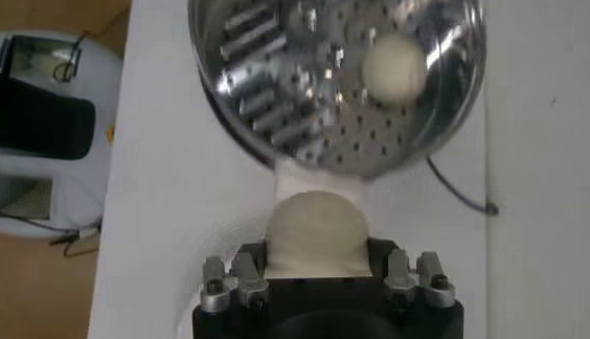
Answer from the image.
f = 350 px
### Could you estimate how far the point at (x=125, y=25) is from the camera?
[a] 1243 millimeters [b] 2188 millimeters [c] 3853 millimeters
a

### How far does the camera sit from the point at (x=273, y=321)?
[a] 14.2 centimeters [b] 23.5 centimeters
a

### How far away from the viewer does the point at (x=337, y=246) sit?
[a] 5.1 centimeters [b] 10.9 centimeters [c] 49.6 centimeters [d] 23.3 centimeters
d

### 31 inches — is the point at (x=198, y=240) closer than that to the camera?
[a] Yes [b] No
a

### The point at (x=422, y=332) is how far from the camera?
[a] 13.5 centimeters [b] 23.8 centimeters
a

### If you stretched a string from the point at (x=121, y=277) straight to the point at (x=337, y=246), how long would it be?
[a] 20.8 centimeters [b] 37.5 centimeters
b

